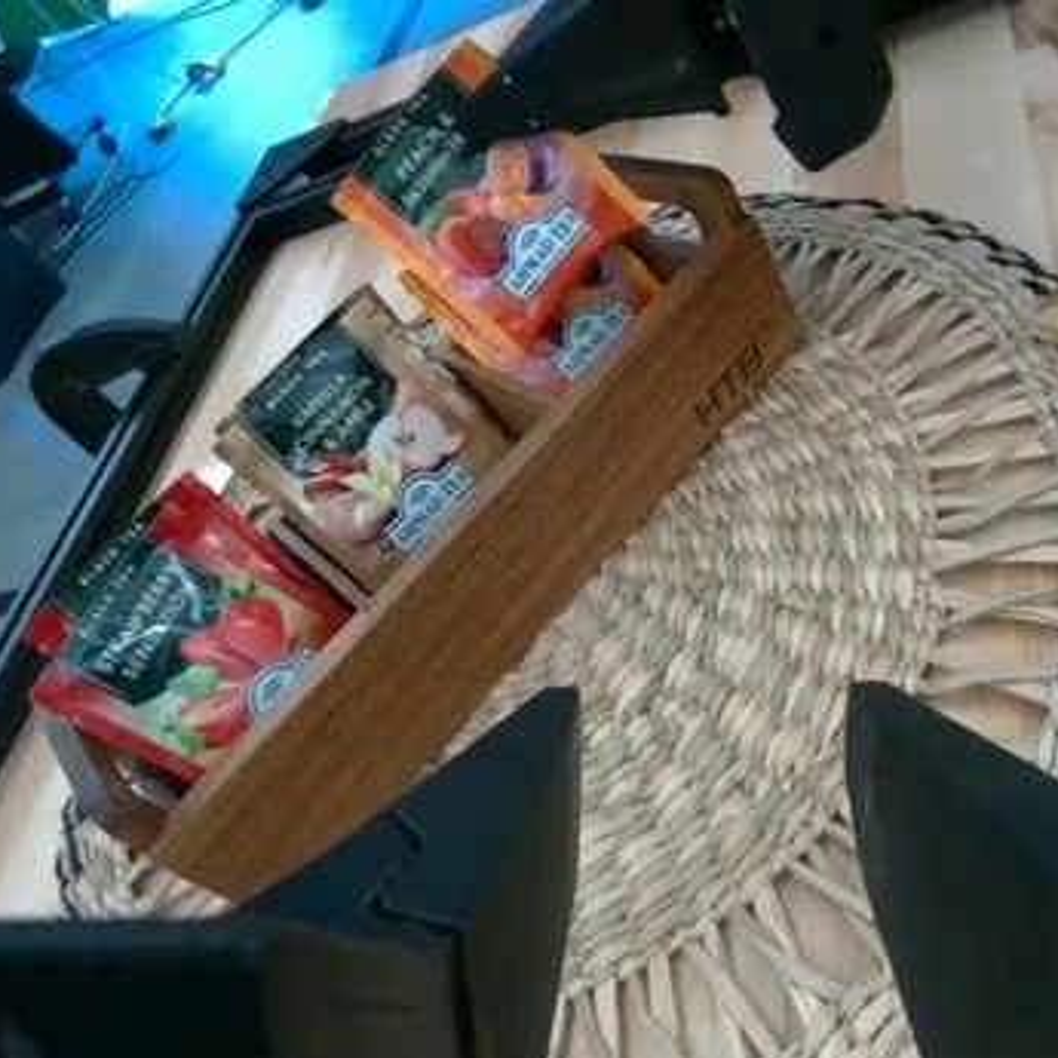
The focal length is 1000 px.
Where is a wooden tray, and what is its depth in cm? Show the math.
Position in the image: (326, 765)
Edge pixels: (136, 846), (756, 225)
Size in the image = √((756 − 136)² + (846 − 225)²) = 878 px
Real size ≈ 23.9 cm
Depth = focal length × real size / size in the image = 1000 × 23.9 / 878 = 27.2 cm
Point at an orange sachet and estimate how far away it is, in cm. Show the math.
Position in the image: (495, 216)
Edge pixels: (397, 117), (579, 282)
Size in the image = √((579 − 397)² + (282 − 117)²) = 246 px
Real size ≈ 7.1 cm
Depth = focal length × real size / size in the image = 1000 × 7.1 / 246 = 28.9 cm
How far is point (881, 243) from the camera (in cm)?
33.7
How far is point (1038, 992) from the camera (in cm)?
6.6
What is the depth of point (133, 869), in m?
0.319
